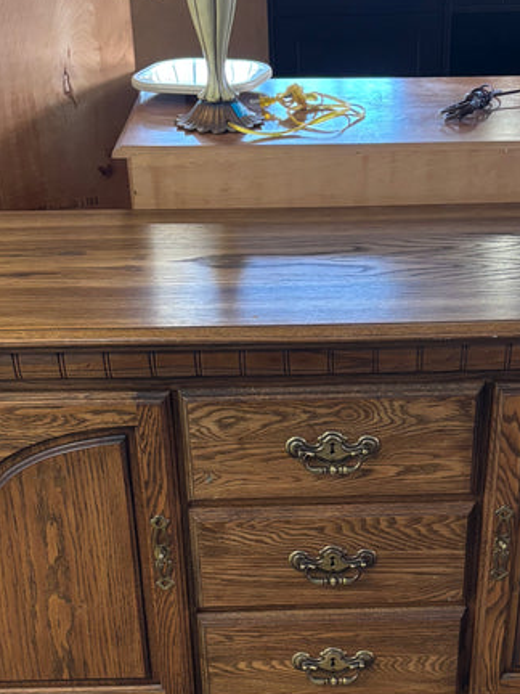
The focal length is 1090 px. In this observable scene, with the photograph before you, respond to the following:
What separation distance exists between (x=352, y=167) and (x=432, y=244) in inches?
8.7

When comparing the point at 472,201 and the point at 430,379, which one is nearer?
the point at 430,379

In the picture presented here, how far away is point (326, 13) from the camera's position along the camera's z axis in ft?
11.7

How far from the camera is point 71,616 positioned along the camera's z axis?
162 centimetres

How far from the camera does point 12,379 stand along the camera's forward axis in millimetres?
1458

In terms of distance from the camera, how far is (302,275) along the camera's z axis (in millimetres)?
1541

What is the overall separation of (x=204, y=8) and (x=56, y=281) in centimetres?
53

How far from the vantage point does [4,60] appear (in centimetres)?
193

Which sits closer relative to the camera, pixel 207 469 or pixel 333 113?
pixel 207 469

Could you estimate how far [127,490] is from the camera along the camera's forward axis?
1.53 meters

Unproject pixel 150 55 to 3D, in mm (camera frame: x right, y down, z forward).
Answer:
(-354, -940, 3664)

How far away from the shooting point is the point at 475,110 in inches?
73.9

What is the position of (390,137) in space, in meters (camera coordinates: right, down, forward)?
(0.21, -0.33, 1.77)

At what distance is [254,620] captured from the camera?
5.33 feet

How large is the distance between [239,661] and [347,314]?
60 cm

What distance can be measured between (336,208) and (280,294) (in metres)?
0.35

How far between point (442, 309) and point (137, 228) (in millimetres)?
537

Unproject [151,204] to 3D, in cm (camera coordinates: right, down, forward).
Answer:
(-17, -23, 179)

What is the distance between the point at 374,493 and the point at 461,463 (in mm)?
130

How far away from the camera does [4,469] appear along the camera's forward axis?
1.53 m

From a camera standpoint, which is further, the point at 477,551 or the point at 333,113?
the point at 333,113
